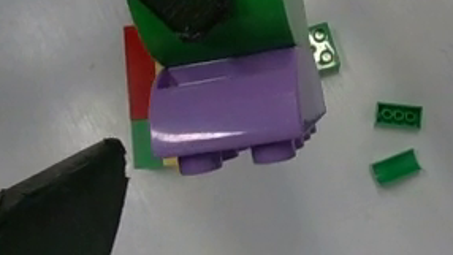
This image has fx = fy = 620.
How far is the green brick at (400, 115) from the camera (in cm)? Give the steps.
Physical span ≈ 3.0 cm
Edges: (376, 113), (420, 118)
Apparent span = √((420 - 376)² + (118 - 113)²) = 44 px
Distance = focal length × physical span / apparent span = 620 × 3.0 / 44 = 42.3 cm
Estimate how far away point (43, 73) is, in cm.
44.1
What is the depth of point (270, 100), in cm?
12.6
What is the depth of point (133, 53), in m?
0.412
